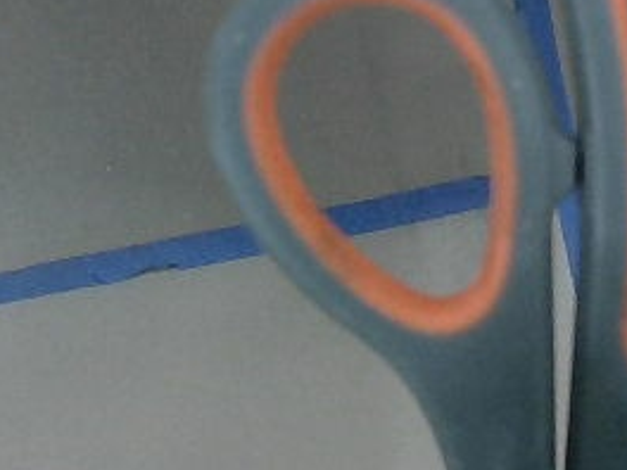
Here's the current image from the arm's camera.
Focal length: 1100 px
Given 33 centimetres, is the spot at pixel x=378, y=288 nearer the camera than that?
yes
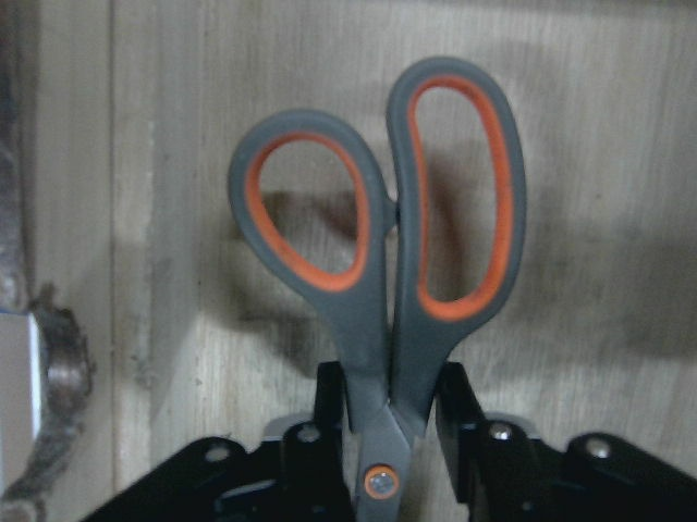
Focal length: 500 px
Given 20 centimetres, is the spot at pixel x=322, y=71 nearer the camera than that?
yes
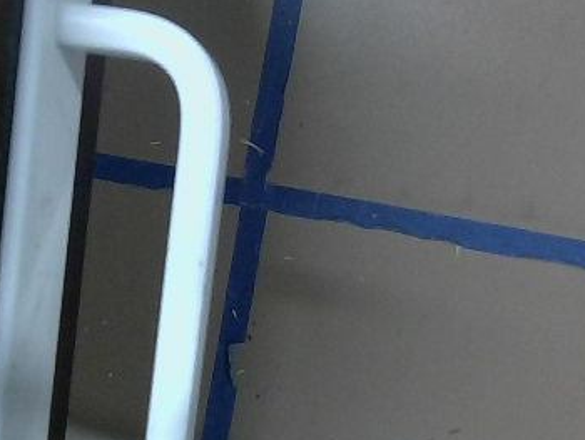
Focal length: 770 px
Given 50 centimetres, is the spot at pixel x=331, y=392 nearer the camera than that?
yes
